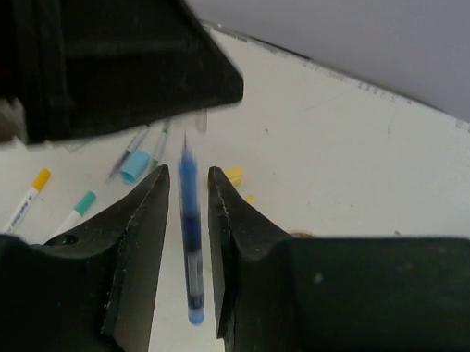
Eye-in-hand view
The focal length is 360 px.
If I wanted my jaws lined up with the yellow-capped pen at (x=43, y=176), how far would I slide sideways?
left 7.9 inches
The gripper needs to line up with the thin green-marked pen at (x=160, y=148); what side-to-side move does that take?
left 2.1 inches
